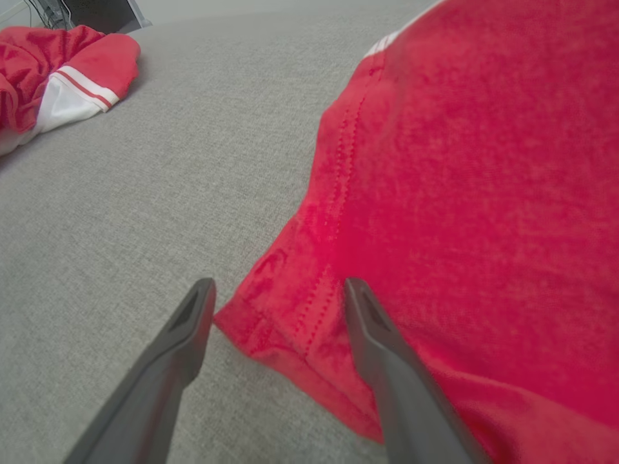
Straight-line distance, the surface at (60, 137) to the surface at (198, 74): 123 millimetres.
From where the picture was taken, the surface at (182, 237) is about 135 millimetres away.
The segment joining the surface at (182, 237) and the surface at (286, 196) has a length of 49 millimetres.
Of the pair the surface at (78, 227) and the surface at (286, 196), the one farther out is the surface at (78, 227).
